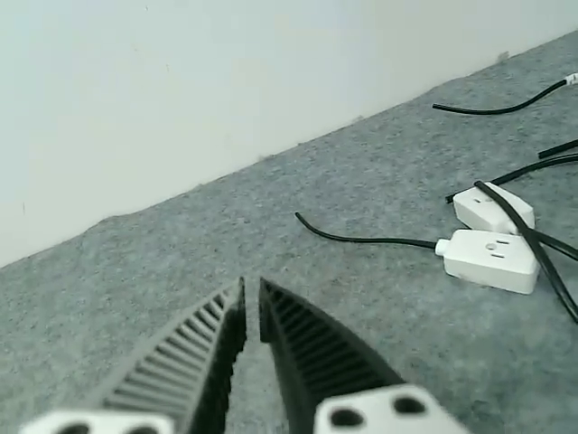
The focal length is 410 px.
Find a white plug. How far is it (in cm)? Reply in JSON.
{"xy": [494, 259], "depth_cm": 23.6}
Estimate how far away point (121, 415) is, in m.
0.07
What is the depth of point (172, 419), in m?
0.07
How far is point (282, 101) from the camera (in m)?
0.44
